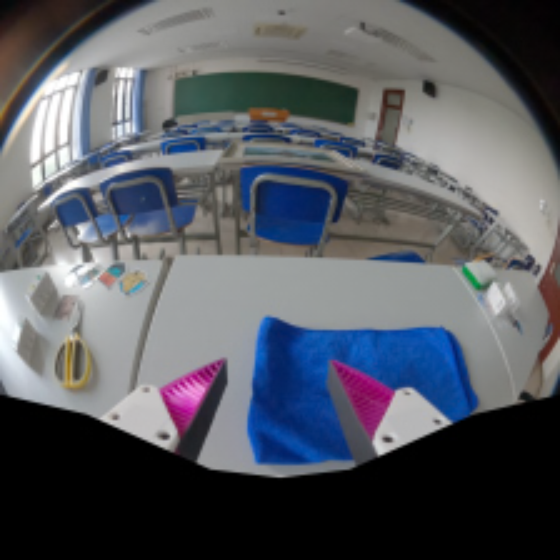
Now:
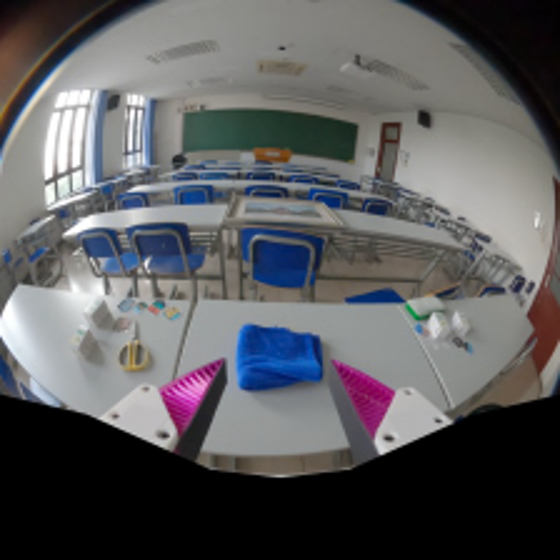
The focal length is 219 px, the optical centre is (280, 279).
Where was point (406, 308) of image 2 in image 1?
[464, 272]
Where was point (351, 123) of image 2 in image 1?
[351, 88]
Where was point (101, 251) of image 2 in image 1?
[75, 217]
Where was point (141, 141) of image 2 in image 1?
[130, 110]
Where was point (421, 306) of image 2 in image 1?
[480, 271]
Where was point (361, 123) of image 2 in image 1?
[361, 88]
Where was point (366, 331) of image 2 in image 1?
[436, 303]
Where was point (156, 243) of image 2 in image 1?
[134, 197]
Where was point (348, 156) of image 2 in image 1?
[348, 119]
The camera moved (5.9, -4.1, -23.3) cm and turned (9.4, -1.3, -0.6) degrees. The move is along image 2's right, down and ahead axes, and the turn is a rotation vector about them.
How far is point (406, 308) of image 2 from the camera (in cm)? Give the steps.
In image 1: (464, 272)
Lens distortion: too large to triangulate
Estimated depth ≈ 61.5 cm
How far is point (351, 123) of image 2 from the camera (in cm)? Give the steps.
In image 1: (351, 88)
Lens distortion: too large to triangulate
Estimated depth ≈ 541.0 cm
